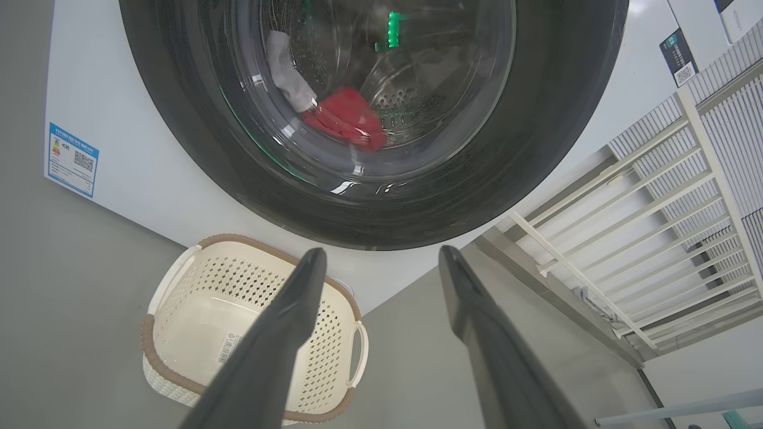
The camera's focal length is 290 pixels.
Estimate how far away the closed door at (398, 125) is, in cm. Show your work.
Real size ≈ 47.5 cm
Endpoints: (167, 125), (585, 125)
Size in the image = 585 - 167 = 418 px
Depth = focal length · real size / size in the image = 290 · 47.5 / 418 = 33.0 cm
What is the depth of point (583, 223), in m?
1.54
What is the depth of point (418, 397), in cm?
65.8
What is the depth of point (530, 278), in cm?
159.4
